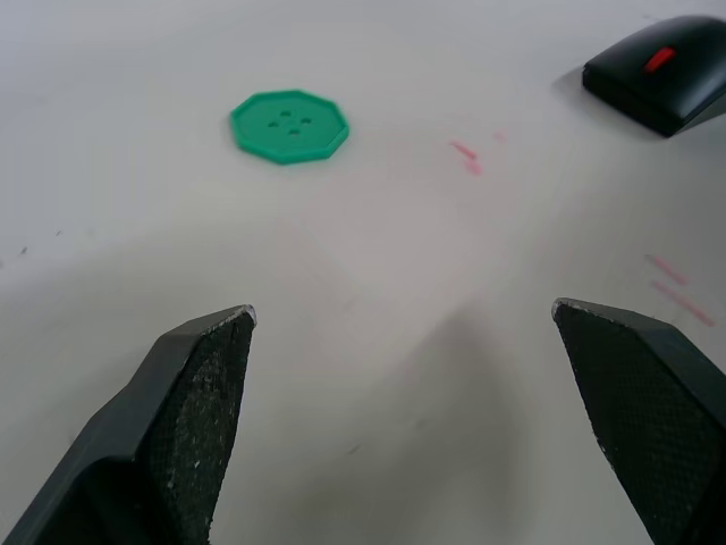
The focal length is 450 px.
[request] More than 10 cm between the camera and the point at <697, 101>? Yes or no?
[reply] yes
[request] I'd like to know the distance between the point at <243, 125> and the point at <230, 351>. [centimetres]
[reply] 12.8 cm
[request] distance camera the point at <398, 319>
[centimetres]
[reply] 13.7 cm
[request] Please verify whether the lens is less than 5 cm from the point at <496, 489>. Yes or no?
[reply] no
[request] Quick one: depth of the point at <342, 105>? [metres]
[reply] 0.212 m
